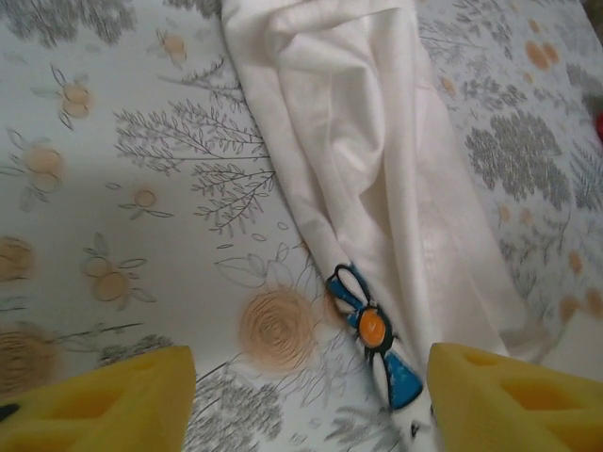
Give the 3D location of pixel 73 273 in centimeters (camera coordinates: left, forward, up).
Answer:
(9.4, 14.7, -1.9)

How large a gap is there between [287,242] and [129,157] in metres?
0.088

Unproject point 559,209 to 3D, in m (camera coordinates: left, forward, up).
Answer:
(-0.235, 0.336, 0.016)

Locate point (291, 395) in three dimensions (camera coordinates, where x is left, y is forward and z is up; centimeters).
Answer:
(0.6, 17.2, -7.9)

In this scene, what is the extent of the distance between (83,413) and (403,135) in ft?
0.572

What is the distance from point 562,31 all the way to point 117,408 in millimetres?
636

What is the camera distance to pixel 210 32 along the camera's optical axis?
0.216 meters

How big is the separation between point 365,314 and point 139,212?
11.7cm

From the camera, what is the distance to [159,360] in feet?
0.270

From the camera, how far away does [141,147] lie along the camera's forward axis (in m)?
0.176

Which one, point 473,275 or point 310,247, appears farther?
point 473,275

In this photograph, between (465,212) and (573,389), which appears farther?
(465,212)

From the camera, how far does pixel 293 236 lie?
0.199 m

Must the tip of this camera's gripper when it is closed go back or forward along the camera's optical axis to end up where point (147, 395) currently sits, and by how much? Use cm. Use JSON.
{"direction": "back", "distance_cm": 2.7}

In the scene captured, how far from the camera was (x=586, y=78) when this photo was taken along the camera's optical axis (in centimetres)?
47.1

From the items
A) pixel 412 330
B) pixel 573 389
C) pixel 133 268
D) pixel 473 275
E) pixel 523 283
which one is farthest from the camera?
pixel 523 283

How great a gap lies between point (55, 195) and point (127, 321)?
0.061m

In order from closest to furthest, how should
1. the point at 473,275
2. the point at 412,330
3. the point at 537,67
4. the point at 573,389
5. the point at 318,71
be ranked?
the point at 573,389 → the point at 412,330 → the point at 318,71 → the point at 473,275 → the point at 537,67

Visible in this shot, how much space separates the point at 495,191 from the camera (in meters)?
0.299

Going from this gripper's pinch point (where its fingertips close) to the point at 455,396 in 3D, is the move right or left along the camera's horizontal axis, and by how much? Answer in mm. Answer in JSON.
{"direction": "right", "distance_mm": 29}

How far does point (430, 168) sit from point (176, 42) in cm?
17.9

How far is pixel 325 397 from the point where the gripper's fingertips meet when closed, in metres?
0.099

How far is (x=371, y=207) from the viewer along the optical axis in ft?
0.683

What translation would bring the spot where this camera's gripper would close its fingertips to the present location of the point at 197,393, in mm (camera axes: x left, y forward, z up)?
(47, 60, -36)

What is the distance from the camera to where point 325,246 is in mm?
197

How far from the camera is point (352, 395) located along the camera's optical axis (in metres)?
0.186

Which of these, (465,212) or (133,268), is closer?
(133,268)
